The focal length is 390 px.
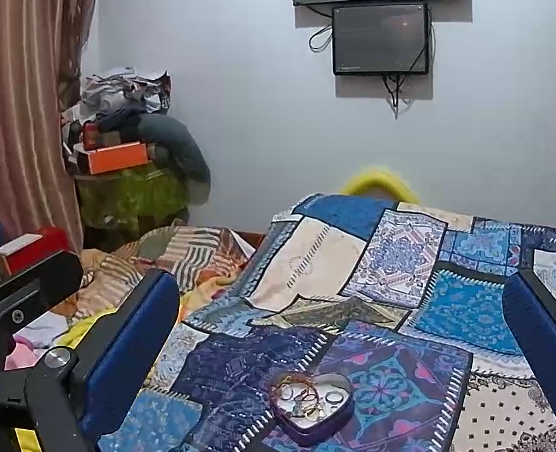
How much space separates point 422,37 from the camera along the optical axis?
1291 millimetres

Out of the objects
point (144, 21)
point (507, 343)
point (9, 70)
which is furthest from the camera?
point (144, 21)

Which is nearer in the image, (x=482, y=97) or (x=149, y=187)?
(x=482, y=97)

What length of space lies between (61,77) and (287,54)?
1.332 metres

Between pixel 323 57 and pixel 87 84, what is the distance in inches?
47.48

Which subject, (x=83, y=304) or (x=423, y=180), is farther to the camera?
(x=423, y=180)

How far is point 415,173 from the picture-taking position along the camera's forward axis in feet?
5.173

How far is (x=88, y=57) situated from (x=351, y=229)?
2023 mm

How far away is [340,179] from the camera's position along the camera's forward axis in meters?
1.730

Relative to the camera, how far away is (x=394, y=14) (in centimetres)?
130.2

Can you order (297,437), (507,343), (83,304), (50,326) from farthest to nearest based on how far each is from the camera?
(83,304) → (50,326) → (507,343) → (297,437)

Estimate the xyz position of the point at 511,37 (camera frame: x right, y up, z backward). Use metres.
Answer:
(0.904, 0.720, -1.194)

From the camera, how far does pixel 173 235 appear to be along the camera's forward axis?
1.384 m

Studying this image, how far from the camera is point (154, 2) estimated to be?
5.952 feet

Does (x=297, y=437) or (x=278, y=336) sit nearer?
(x=297, y=437)

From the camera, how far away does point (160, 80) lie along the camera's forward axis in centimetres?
182.7

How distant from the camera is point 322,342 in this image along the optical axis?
1.830 ft

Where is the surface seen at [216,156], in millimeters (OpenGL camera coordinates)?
(-318, 343, -1960)

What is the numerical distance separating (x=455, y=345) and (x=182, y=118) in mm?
1794

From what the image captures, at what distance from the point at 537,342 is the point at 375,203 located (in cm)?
95.0

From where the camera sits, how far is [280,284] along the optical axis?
813 mm

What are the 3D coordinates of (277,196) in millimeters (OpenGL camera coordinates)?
(-2, 140, -1893)

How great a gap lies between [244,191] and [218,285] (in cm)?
109.1
